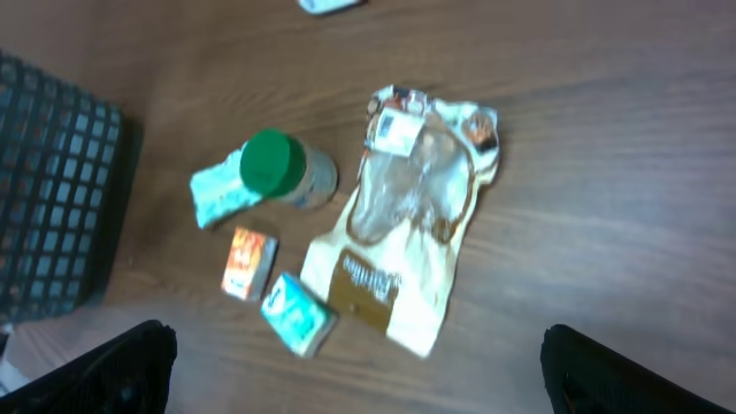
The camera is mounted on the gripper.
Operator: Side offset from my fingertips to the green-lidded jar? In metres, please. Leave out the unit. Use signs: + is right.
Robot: -0.07
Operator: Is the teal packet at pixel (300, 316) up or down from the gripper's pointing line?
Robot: down
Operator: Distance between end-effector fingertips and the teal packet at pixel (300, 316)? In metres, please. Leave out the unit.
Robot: 0.30
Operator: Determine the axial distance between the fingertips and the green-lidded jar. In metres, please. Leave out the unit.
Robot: 0.25
